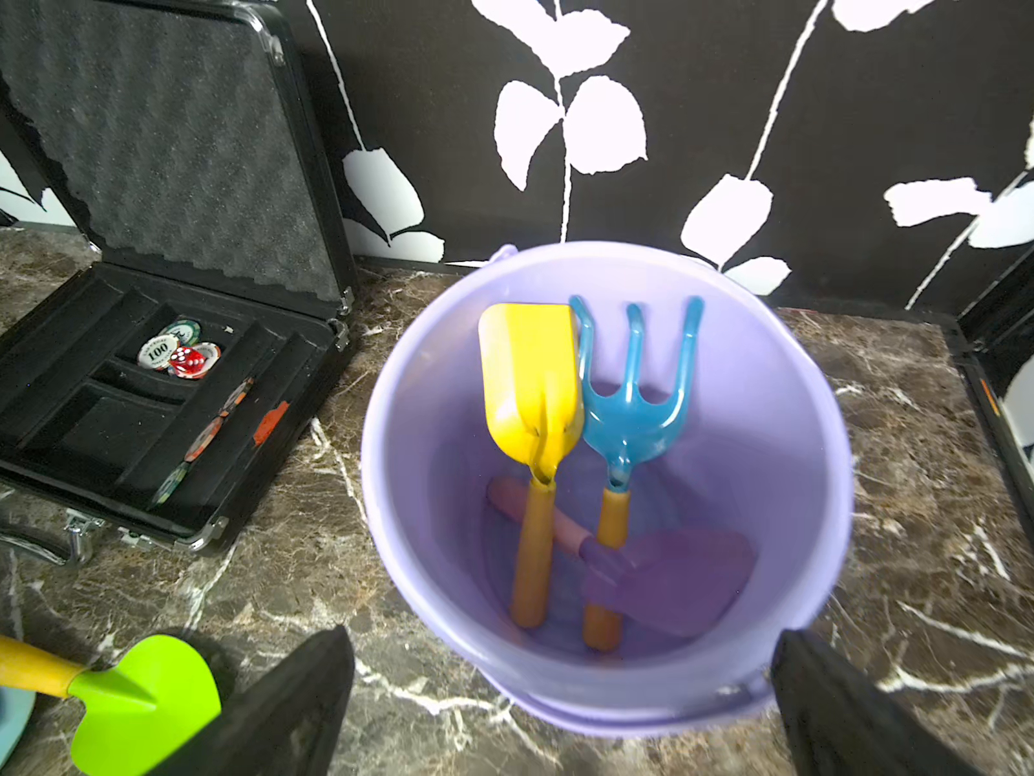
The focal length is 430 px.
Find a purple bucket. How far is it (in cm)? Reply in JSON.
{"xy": [755, 473], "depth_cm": 24.3}
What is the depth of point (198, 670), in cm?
28.8
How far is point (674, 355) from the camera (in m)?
0.277
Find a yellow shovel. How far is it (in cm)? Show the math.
Pixel: (535, 418)
Edges: (523, 304), (550, 567)
Span in the image = √((550 - 523)² + (567 - 304)²) = 264 px
Real span ≈ 15.8 cm
Depth = focal length × real span / span in the image = 430 × 15.8 / 264 = 25.7 cm
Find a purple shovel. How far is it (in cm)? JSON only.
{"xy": [673, 577], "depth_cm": 21.3}
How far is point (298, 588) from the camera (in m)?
0.324
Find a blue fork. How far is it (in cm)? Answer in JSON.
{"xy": [630, 432], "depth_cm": 27.5}
